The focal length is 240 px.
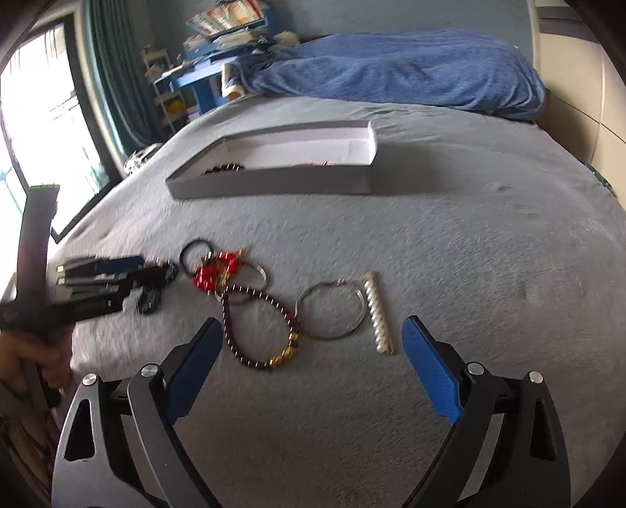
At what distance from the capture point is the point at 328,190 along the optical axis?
0.862 ft

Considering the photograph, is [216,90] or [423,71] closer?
[423,71]

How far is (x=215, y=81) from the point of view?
61.55 inches

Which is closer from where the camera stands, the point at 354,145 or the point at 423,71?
the point at 354,145

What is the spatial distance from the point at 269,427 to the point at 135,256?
205 mm

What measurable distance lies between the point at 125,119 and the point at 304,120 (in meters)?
1.78

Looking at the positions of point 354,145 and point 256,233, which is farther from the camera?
point 354,145

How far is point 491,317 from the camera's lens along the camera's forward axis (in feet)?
0.44

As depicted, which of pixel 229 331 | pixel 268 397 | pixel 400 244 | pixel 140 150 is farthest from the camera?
pixel 140 150

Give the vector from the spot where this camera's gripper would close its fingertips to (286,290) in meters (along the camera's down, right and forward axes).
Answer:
(-0.011, -0.019, 0.053)

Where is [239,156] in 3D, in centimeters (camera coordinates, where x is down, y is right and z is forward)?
(-18.4, -13.0, 40.3)

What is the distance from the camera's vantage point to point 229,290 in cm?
18.0

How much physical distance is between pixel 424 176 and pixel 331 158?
137 millimetres

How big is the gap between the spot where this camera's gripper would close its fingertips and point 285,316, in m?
0.04

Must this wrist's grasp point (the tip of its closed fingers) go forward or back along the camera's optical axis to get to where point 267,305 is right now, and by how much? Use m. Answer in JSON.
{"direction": "forward", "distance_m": 0.044}

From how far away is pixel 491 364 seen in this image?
0.365 ft

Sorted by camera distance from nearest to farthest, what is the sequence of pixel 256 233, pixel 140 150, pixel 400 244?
1. pixel 400 244
2. pixel 256 233
3. pixel 140 150

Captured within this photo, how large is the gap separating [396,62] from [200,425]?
43.16 inches

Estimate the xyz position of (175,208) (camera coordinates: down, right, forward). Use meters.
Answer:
(-0.072, -0.199, 0.310)

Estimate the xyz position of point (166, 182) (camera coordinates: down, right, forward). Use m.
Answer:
(-0.110, -0.213, 0.299)

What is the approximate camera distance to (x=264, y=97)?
0.87 m

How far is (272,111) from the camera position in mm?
681

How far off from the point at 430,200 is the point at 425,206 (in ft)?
0.05

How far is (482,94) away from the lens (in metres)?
0.52

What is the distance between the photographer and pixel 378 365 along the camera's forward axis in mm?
130

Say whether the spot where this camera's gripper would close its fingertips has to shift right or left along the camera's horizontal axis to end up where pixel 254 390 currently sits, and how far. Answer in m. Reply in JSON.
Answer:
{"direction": "left", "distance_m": 0.035}

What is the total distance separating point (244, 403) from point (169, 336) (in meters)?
0.09
